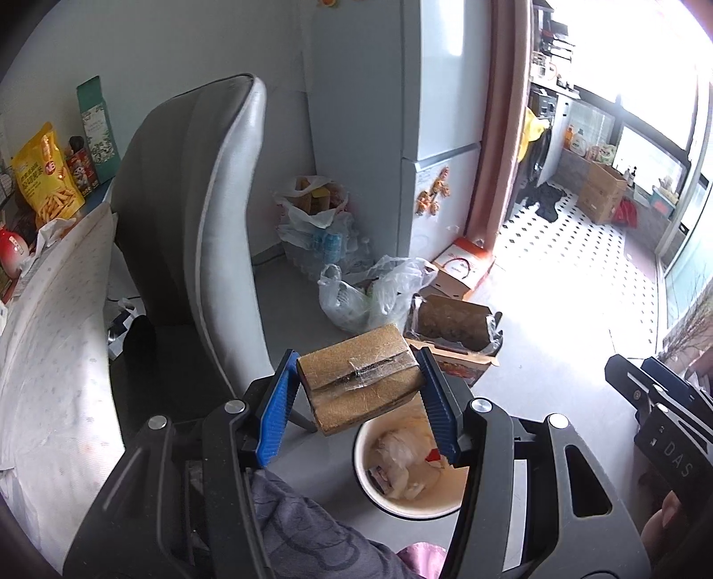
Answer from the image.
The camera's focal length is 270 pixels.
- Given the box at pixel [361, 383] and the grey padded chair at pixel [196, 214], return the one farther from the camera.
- the grey padded chair
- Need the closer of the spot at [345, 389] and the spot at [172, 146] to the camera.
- The spot at [345, 389], I think.
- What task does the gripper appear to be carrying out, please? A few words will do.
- Dropping a package into a bin
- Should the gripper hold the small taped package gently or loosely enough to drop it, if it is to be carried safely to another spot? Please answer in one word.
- Gently
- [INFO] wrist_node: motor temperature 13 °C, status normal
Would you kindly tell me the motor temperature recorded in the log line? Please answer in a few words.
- 13 °C
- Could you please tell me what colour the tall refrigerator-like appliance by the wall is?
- It is a pale grey or silvery white.
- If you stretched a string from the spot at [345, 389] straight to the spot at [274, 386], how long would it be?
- Roughly 1.0 in in a straight line.
